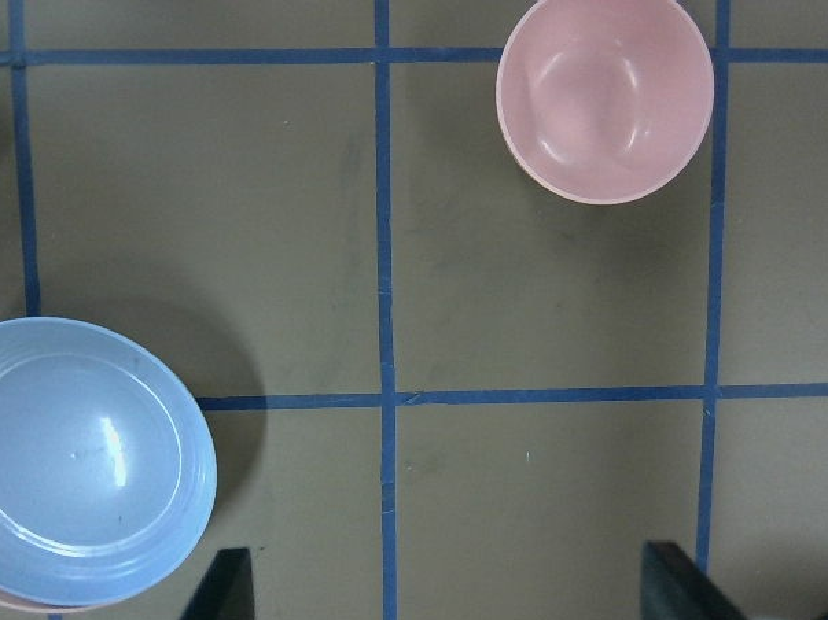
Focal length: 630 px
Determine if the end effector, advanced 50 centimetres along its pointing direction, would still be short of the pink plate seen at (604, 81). No.
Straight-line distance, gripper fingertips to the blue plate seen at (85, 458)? About 37.8 centimetres from the blue plate seen at (85, 458).
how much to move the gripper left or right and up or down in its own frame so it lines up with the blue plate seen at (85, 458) The sideways and vertical offset from the gripper's axis to the blue plate seen at (85, 458) is 23.5 centimetres left and 6.2 centimetres down.
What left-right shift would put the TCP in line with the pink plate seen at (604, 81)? Roughly 13.2 centimetres right for the pink plate seen at (604, 81).
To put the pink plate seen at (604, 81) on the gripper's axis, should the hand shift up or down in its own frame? In the end effector's frame, pointing straight at the pink plate seen at (604, 81) requires the gripper to move up.
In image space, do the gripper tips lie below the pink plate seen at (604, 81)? Yes.
